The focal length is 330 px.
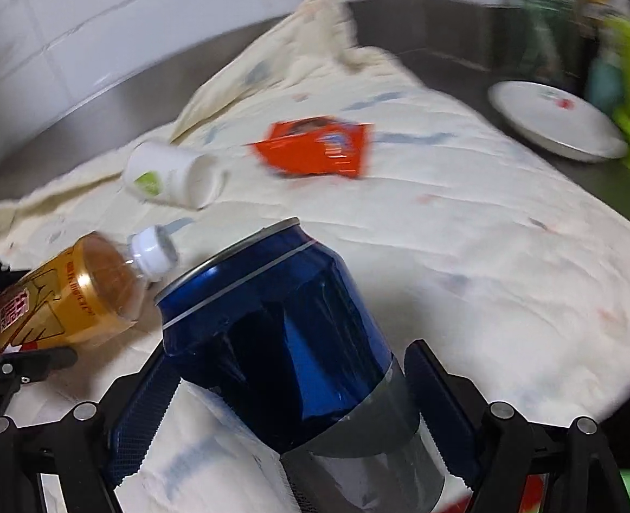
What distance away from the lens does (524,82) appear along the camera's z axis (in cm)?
35.9

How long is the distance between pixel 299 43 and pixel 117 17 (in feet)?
0.895

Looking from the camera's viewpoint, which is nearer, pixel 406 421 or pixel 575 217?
pixel 406 421

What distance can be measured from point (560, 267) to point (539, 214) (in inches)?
2.22

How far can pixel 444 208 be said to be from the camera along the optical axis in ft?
0.842

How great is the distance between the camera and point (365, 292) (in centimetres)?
22.0

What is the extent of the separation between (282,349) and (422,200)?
0.717ft

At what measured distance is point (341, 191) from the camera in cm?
28.7

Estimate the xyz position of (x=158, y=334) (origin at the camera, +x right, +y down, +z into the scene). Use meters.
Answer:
(-0.115, 0.058, 0.223)

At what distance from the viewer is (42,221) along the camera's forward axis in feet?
1.194

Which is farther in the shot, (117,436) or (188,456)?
(188,456)

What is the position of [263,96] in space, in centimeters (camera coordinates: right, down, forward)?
(-7.4, -23.7, 45.1)

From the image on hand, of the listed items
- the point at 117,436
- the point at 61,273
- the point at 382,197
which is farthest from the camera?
the point at 382,197

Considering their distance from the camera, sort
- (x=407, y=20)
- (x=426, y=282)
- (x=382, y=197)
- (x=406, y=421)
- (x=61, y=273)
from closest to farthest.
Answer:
(x=406, y=421) → (x=61, y=273) → (x=426, y=282) → (x=382, y=197) → (x=407, y=20)

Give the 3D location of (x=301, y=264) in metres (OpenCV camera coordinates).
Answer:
(-0.004, 0.002, 0.093)

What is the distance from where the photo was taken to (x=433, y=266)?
22.3cm

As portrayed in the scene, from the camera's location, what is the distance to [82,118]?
1.182ft

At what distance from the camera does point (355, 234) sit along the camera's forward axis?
10.00 inches

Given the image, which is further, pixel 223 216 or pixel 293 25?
pixel 293 25

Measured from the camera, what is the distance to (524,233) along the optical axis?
0.227m

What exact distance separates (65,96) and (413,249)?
1.615ft

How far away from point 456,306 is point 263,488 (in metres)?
0.160

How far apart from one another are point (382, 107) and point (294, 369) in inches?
14.80
